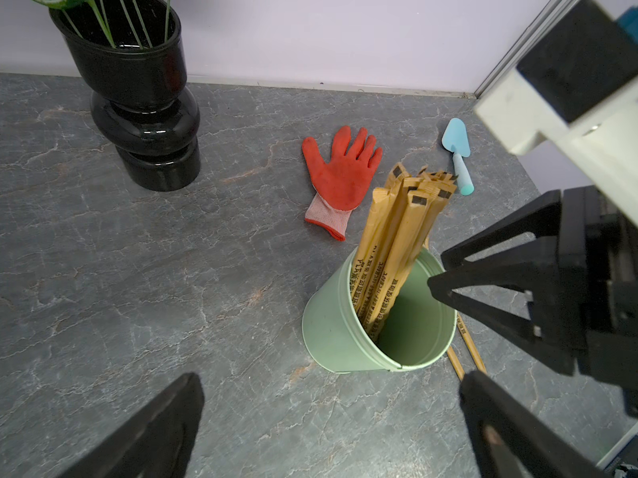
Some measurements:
up/down in my cam frame to face the vase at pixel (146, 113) Per the wrist feed, pointing the jaws at the vase needs a move up.
20 cm forward along the gripper axis — would that still leave it short of the red work glove? Write 1 for yes and 0 for no. 1
The vase sits on which side of the fingers, left or right? In this image, the vase sits on the gripper's left.
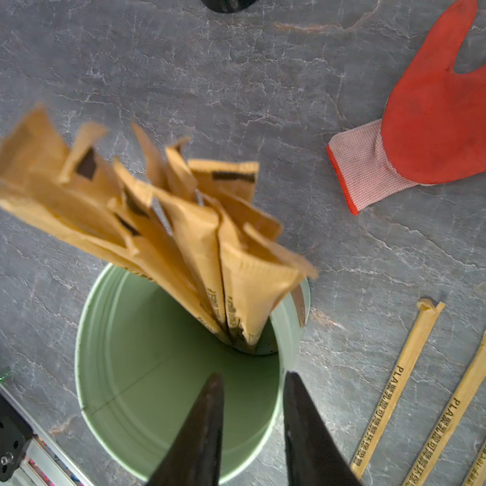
up/down in my cam frame to face the orange glove Per the wrist feed, pointing the jaws at the orange glove needs a move up.
9.3 cm forward along the gripper axis — would that still leave it short of the orange glove? Write 1 for yes and 0 for no. 1
The orange glove sits on which side of the fingers, left or right? In this image, the orange glove sits on the gripper's right.
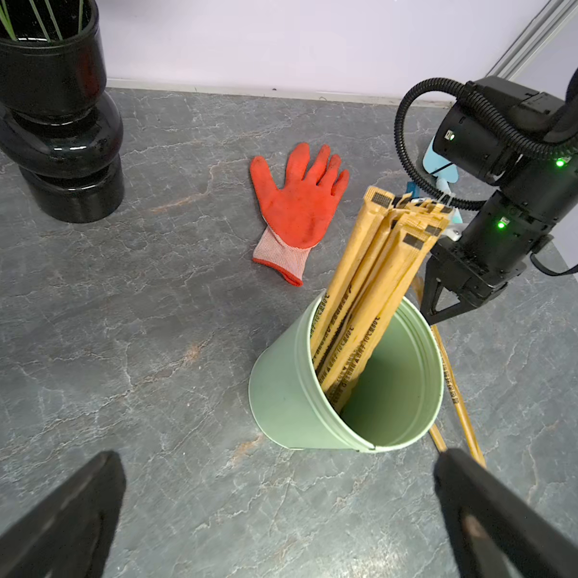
60 cm forward along the gripper axis — would that still leave it short of the red glove? Write 1 for yes and 0 for no. 0
The red glove sits on which side of the fingers, left or right? In this image, the red glove sits on the gripper's right.
